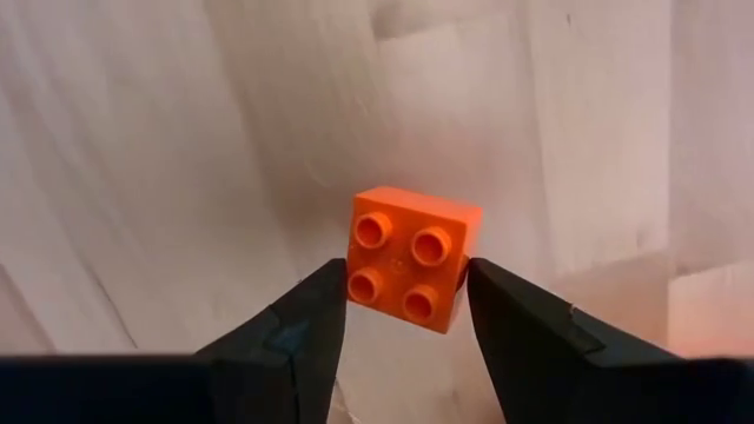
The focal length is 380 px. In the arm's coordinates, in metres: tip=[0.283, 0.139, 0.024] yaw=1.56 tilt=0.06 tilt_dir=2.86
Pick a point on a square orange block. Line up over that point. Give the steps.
Square orange block: at (410, 256)
Spot straight below the gripper: (412, 277)
Error right in the picture ≈ -0.002 m
Error up in the picture ≈ 0.011 m
Picture right, in the arm's axes = (cos(yaw), sin(yaw)) = (cos(1.56), sin(1.56)) = (0.011, 1.000)
Picture up, in the arm's axes = (-sin(yaw), cos(yaw)) = (-1.000, 0.011)
Move = error right × picture right + error up × picture up = -0.002 × (0.011, 1.000) + 0.011 × (-1.000, 0.011) = (-0.011, -0.002) m
New position = tip + move = (0.283, 0.139) + (-0.011, -0.002) = (0.272, 0.137) m
Length of the move = √((-0.011)² + (-0.002)²) = 0.011 m
Lined up before the move (within 0.02 m)? 0.011 < 0.02, so yes
